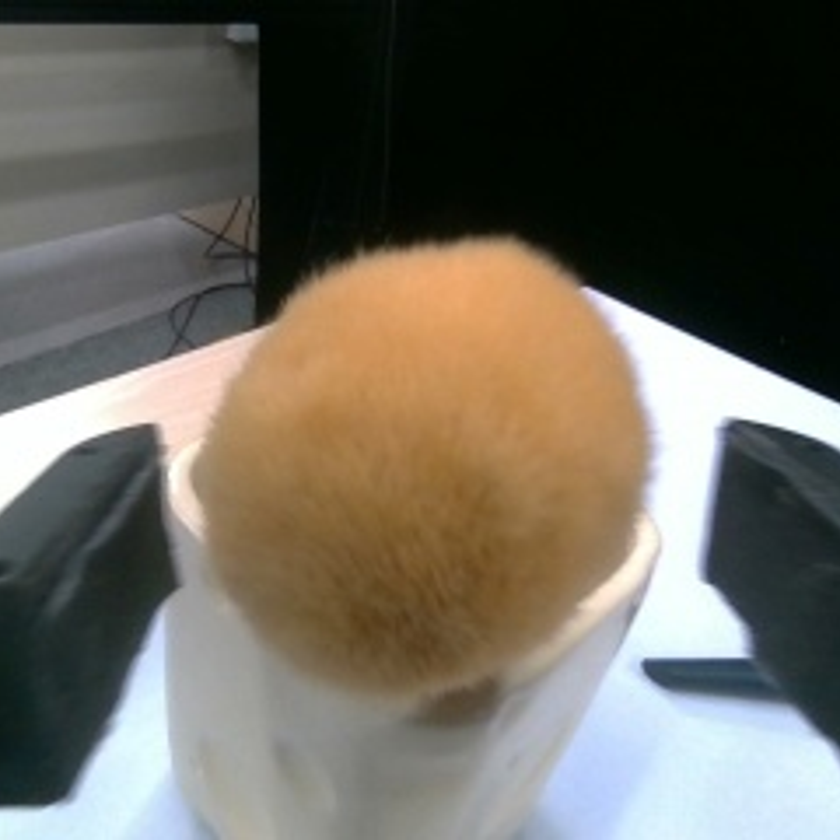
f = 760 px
what is distance between the brush seen at x=421, y=463 and the cream holder seen at x=309, y=761
Give it in mm.
Answer: 92mm.
Along the viewing direction, how far away is the brush seen at x=421, y=463 (mm)?
Answer: 58mm.
Judging by the image, how wide do you think the brush seen at x=421, y=463 is (mm)?
Answer: 42mm.
